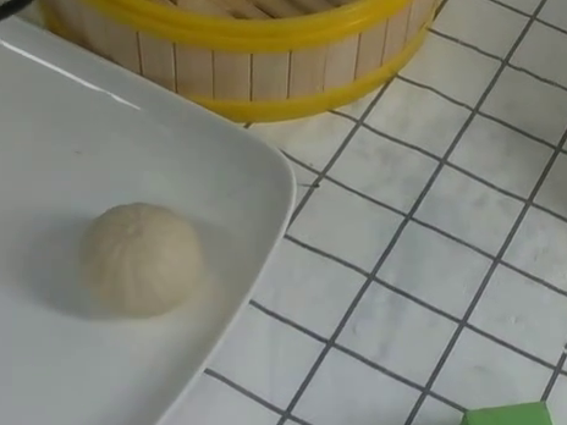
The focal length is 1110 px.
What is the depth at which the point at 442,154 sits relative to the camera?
1.854 ft

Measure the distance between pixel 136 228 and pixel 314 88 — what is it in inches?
5.25

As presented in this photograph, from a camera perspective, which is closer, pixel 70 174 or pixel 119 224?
pixel 119 224

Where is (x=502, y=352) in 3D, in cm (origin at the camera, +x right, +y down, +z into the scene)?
(10.0, 6.4, 49.9)

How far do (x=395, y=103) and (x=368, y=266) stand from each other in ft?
0.344

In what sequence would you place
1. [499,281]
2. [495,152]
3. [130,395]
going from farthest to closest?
[495,152], [499,281], [130,395]

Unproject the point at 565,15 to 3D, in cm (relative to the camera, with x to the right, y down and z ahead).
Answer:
(16.1, -11.3, 62.8)

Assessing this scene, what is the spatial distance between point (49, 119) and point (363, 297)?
0.586ft

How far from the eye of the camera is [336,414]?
478 millimetres

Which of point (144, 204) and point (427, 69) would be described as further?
point (427, 69)

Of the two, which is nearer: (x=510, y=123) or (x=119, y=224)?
(x=119, y=224)

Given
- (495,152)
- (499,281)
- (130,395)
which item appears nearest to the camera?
(130,395)

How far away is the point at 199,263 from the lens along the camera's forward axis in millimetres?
496

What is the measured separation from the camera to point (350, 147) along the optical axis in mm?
566

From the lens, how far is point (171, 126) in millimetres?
551

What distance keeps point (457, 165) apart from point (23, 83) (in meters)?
0.220

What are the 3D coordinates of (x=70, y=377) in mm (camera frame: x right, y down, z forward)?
(-90, 71, 481)

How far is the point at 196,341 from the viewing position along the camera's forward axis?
1.603 feet

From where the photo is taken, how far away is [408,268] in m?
0.524

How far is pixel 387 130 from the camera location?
0.574 meters

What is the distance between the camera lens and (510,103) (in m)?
0.587

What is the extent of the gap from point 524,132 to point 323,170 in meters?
0.111

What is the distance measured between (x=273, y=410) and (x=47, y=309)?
0.360ft
